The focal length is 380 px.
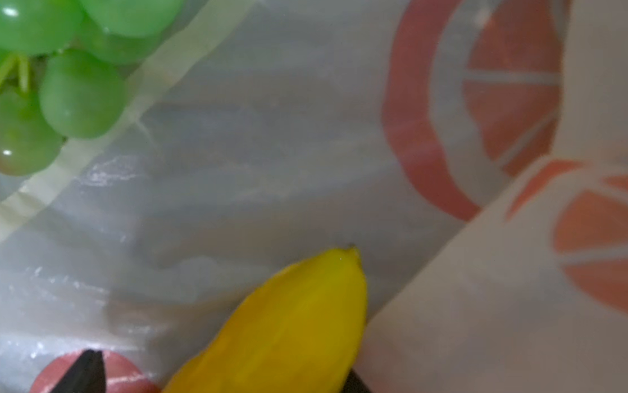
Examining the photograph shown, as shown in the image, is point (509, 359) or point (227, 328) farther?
point (509, 359)

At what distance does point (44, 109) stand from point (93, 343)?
0.067 metres

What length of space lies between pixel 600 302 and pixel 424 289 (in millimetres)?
40

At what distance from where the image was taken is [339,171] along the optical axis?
9.5 centimetres

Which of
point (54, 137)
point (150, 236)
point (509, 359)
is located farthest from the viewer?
point (509, 359)

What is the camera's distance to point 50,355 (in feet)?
0.327

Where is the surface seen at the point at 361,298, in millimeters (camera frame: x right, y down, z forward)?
(9, 20, 89)

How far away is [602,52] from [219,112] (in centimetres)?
8.1

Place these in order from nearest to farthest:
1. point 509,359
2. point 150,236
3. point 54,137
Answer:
1. point 54,137
2. point 150,236
3. point 509,359

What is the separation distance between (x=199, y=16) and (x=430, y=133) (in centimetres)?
5.8

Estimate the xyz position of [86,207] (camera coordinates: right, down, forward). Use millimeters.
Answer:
(-59, 3, 88)

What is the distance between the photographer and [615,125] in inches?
3.92

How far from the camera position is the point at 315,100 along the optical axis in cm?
8.9

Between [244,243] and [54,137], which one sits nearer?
[54,137]

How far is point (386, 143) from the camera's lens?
94 millimetres

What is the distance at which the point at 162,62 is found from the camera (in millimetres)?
81

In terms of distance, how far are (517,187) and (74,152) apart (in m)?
0.106

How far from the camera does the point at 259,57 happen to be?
0.084 meters

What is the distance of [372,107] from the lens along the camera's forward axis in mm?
91

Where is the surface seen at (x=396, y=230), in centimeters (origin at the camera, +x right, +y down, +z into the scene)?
(1.8, 0.7, 10.1)

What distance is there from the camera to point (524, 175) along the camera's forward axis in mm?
101

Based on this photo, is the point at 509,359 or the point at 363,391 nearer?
the point at 363,391

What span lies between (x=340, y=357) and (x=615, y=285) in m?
0.070
